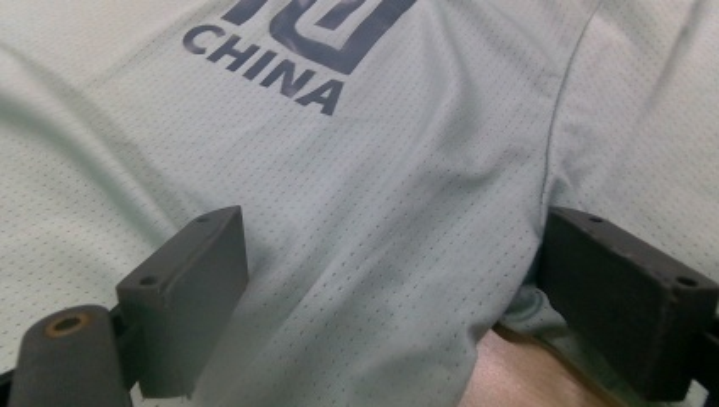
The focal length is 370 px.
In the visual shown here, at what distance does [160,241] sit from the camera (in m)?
0.099

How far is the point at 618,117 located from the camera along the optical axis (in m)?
0.116

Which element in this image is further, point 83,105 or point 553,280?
point 83,105

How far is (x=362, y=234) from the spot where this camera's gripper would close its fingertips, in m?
0.019

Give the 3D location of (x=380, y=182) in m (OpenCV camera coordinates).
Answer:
(0.006, -0.006, 0.105)

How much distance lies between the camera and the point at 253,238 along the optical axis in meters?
0.099

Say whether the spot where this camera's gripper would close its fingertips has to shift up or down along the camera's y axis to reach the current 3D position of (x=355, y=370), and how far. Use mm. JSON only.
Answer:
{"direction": "down", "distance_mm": 31}

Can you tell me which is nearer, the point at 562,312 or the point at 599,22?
the point at 562,312

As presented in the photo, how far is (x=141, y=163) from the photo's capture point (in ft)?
0.388

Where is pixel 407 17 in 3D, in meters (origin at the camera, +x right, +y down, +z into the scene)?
(0.021, -0.081, 0.160)

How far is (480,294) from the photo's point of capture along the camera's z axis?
87mm

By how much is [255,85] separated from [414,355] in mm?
113

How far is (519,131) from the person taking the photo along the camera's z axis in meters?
0.114

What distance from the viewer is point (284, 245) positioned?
0.097 m

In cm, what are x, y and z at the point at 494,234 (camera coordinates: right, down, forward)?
(3.4, 0.8, 9.3)

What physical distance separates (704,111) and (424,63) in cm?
9.1

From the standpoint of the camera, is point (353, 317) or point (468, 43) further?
point (468, 43)

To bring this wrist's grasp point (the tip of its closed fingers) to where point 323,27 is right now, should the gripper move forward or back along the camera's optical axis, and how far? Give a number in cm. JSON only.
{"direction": "forward", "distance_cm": 4.6}

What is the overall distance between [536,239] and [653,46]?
10.3cm

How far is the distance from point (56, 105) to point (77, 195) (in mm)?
49

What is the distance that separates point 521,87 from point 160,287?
12.5 centimetres

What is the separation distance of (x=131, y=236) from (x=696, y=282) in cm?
12.4

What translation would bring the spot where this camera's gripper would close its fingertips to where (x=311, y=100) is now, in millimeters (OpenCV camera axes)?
(-26, -44, 21)

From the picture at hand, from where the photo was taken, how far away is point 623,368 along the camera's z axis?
0.068 meters

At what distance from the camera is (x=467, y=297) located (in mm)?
87
